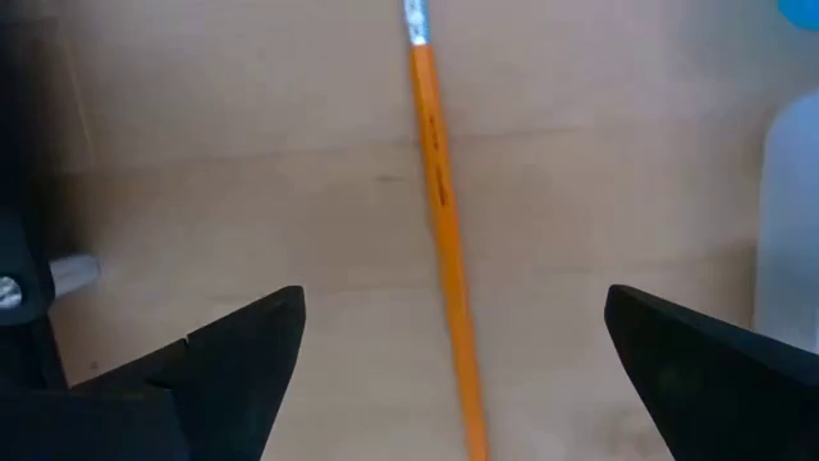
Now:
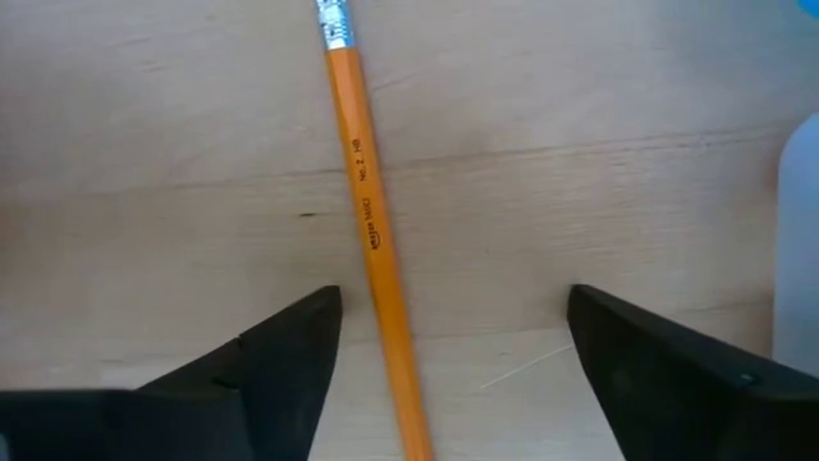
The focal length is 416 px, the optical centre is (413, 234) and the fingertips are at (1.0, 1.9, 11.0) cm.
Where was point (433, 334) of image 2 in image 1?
[484, 279]
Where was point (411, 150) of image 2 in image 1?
[472, 127]
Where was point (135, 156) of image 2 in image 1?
[237, 132]
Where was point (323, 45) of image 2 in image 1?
[406, 41]
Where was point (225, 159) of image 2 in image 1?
[318, 133]
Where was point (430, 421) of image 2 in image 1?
[479, 351]
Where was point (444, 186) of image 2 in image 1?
[497, 155]
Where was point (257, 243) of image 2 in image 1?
[343, 202]
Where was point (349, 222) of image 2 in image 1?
[420, 184]
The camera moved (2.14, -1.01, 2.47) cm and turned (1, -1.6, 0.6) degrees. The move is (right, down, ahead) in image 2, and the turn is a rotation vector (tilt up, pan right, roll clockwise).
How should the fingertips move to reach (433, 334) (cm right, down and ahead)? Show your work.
Same point in image 1: (484, 279)
Lens distortion: small
With the camera's turn undone = (484, 279) rotated by (-1, 1.6, -0.6) degrees = (497, 286)
Parallax in x = 497 − 433 = 64 px
Pixels from centre = 497 − 413 = 84 px
Depth = (focal length × move right − pixels from centre × move ahead) ÷ parallax = (416 × 2.14 − 84 × 2.47) ÷ 64 = (890.24 − 207.48) ÷ 64 = 682.76 ÷ 64 = 10.7 cm
Right of the camera = (x − centre x) × depth ÷ focal length = (433 − 413) × 10.7 ÷ 416 = 0.5 cm
Down from the camera = (y − centre y) × depth ÷ focal length = (334 − 234) × 10.7 ÷ 416 = 2.6 cm
From the fingertips = (right, down, depth) − fingertips = (0.5, 2.6, 10.7) − (1.0, 1.9, 11.0) = (-0.5, 0.7, -0.3) cm
Between the fingers? yes
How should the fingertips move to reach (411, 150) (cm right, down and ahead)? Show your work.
Same point in image 1: (472, 127)
Lens distortion: small
With the camera's turn undone = (472, 127) rotated by (-1, 1.6, -0.6) degrees = (483, 134)
Parallax in x = 483 − 411 = 72 px
Pixels from centre = 483 − 413 = 70 px
Depth = (focal length × move right − pixels from centre × move ahead) ÷ parallax = (416 × 2.14 − 70 × 2.47) ÷ 72 = (890.24 − 172.9) ÷ 72 = 717.34 ÷ 72 = 10.0 cm
Right of the camera = (x − centre x) × depth ÷ focal length = (411 − 413) × 10.0 ÷ 416 = 0.0 cm
Down from the camera = (y − centre y) × depth ÷ focal length = (150 − 234) × 10.0 ÷ 416 = -2.0 cm
From the fingertips = (right, down, depth) − fingertips = (0.0, -2.0, 10.0) − (1.0, 1.9, 11.0) = (-1.0, -3.9, -1.0) cm
Between the fingers? no
